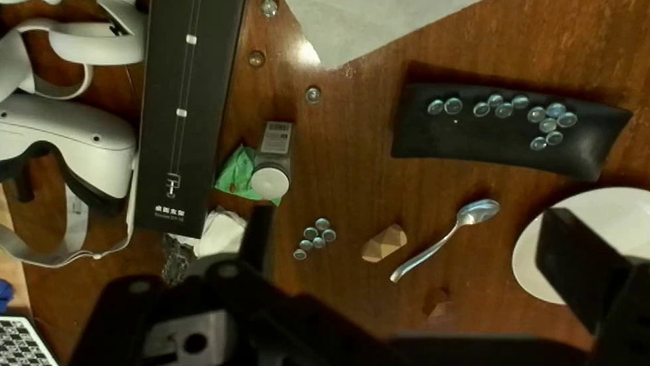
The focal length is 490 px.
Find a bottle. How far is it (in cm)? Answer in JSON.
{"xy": [275, 158], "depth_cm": 53.7}
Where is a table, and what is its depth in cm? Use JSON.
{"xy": [348, 183], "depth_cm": 65.8}
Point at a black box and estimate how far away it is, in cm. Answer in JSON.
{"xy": [194, 75], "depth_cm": 50.5}
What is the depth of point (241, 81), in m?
0.578
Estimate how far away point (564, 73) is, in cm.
55.7
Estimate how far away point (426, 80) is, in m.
0.570
